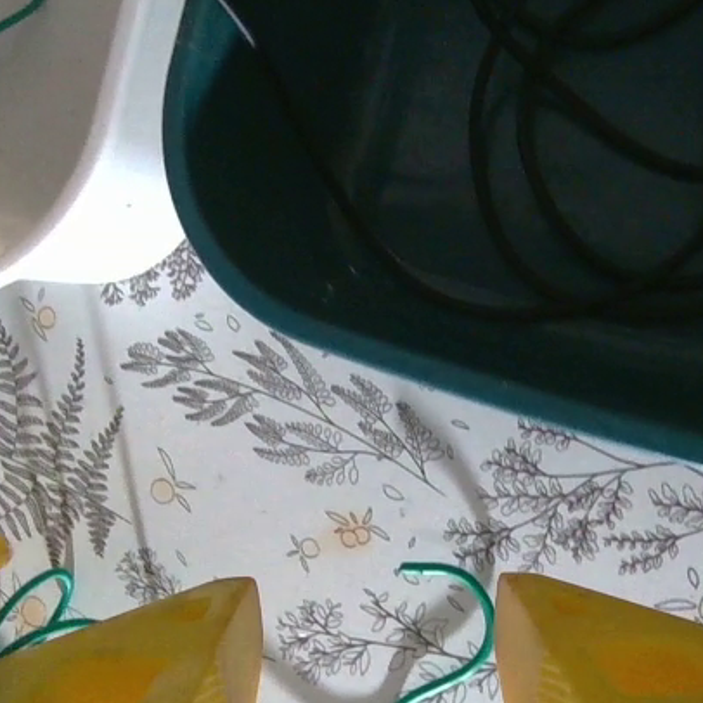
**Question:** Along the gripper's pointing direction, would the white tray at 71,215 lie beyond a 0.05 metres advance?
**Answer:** Yep.

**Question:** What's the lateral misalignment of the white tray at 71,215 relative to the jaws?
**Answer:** 66 millimetres to the left.

